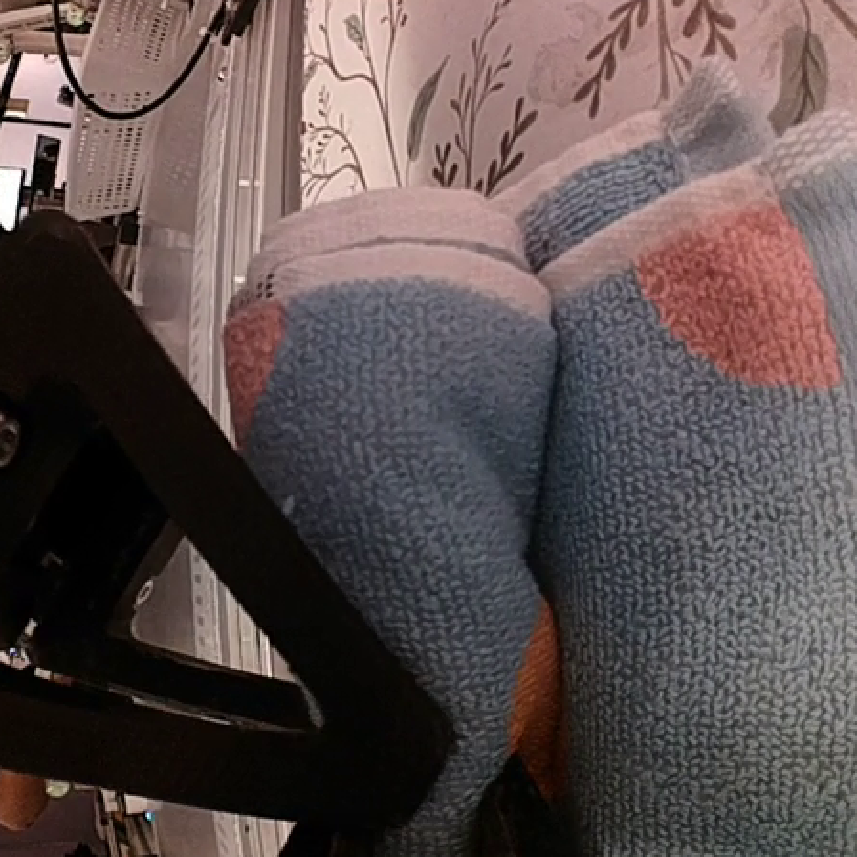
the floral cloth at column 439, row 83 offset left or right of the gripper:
right 0.4 cm
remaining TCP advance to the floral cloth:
10.8 cm
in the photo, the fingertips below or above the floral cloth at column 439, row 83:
below
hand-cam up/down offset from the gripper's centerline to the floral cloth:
up 10.5 cm
